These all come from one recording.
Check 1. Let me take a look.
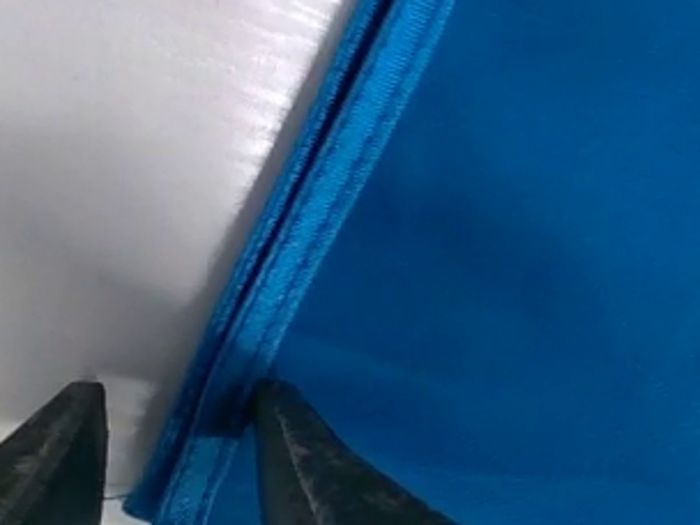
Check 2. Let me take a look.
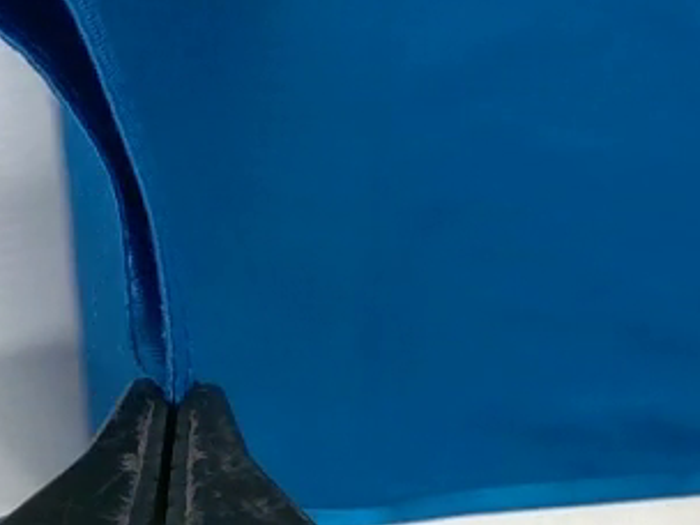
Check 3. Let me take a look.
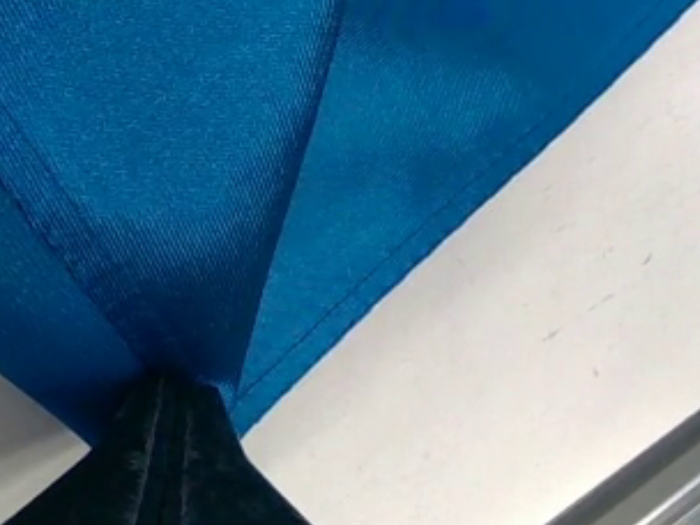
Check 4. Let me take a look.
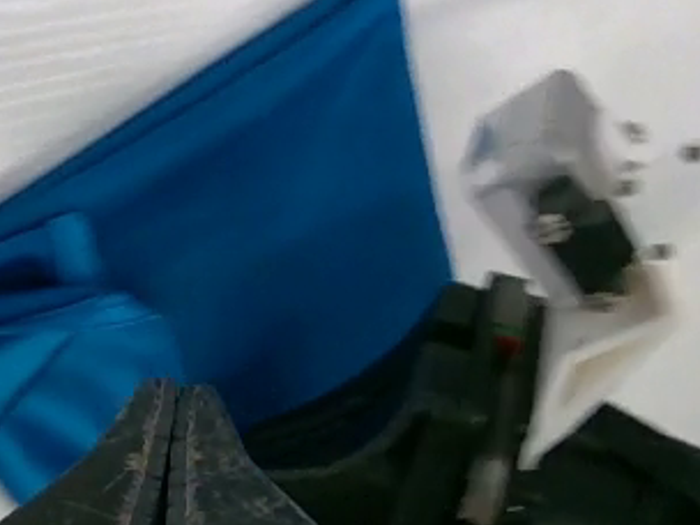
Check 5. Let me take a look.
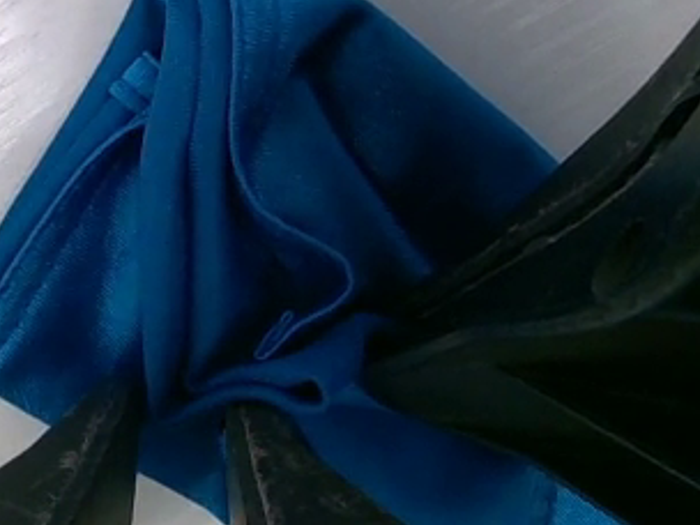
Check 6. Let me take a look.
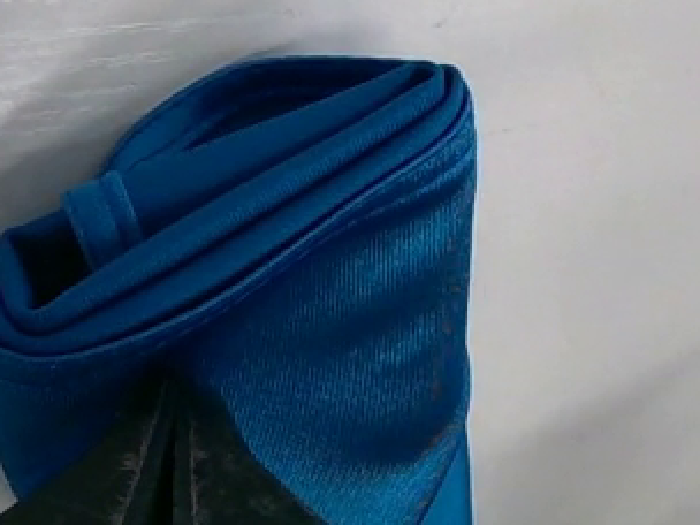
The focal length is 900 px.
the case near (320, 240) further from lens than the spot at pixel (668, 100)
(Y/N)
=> N
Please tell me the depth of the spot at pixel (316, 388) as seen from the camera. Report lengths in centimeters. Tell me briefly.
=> I'd estimate 14.9cm.
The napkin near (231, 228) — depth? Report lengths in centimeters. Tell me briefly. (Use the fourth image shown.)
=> 28.3cm, roughly.
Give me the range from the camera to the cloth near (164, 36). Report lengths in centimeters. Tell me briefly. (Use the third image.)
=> 11.9cm from the camera.
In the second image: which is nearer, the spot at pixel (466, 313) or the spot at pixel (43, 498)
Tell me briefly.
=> Should be the spot at pixel (43, 498).
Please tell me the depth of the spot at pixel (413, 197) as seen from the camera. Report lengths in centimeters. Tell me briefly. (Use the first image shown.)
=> About 14.0cm from the camera.
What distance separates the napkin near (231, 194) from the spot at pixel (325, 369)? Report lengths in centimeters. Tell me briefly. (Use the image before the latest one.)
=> About 3.0cm, straight-line.
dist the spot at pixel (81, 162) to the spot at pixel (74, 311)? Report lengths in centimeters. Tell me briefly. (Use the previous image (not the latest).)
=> Just about 2.4cm.
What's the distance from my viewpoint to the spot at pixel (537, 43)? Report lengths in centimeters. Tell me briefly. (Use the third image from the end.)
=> Close to 36.4cm.
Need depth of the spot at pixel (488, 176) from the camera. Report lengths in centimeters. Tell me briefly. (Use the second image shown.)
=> 31.3cm.
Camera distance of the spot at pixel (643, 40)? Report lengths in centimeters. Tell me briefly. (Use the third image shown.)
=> I'd say 17.8cm.
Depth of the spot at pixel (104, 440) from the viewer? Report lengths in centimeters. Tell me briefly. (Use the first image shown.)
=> About 14.5cm from the camera.
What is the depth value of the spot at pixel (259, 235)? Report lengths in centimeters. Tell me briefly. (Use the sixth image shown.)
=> 13.2cm from the camera.
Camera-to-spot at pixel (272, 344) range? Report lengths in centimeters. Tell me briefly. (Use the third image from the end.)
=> Around 31.0cm.
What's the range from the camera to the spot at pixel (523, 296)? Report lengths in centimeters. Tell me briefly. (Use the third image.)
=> About 20.0cm.
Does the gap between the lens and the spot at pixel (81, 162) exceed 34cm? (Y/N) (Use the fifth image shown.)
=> N
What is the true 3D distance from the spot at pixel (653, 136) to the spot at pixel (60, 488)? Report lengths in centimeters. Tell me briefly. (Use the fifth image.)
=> ~7.1cm
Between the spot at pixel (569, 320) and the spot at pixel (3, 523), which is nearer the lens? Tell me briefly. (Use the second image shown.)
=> The closer one is the spot at pixel (3, 523).
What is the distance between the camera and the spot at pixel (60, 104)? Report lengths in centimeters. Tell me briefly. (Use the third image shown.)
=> That's 11.5cm.
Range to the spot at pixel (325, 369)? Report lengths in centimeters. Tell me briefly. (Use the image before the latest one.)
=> Its depth is about 13.8cm.
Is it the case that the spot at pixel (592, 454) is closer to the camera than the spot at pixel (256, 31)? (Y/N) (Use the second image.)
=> N
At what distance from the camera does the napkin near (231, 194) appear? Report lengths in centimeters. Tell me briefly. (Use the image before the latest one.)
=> Estimated at 13.3cm.
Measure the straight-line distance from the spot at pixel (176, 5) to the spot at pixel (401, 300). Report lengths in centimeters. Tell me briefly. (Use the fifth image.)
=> 5.7cm or so.
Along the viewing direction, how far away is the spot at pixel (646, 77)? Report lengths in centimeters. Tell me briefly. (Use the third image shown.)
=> I'd say 18.8cm.
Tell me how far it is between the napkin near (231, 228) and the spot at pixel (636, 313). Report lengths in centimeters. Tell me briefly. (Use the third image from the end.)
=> I get 12.7cm.
